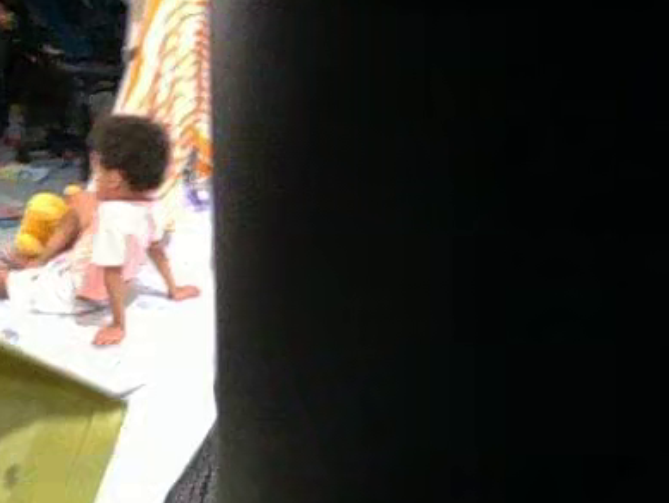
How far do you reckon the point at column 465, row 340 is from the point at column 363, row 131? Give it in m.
0.022 meters

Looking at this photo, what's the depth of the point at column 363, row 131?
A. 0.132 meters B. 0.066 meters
B

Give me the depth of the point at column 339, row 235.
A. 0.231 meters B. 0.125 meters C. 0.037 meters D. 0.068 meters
D

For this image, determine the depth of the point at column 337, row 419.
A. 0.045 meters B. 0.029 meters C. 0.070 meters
C

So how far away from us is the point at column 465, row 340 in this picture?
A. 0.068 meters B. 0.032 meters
A

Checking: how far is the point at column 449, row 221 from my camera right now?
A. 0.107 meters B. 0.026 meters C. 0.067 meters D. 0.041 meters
C

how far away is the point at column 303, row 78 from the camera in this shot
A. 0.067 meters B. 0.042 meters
A

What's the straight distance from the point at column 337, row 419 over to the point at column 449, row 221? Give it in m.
0.023 meters

